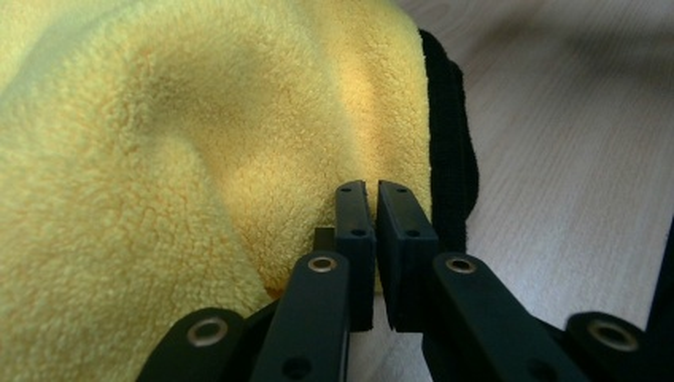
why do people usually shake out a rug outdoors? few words to keep dust out of the house
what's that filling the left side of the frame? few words a fuzzy yellow cloth
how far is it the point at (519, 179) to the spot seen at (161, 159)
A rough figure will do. It comes to 5 inches.
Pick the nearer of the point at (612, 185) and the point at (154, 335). That's the point at (154, 335).
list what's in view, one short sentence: A fluffy yellow cloth with a black edge, a pale wood-grain surface and a black gripper.
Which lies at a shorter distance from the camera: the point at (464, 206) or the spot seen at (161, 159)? The spot seen at (161, 159) is nearer the lens.
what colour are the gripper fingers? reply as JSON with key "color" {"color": "black"}
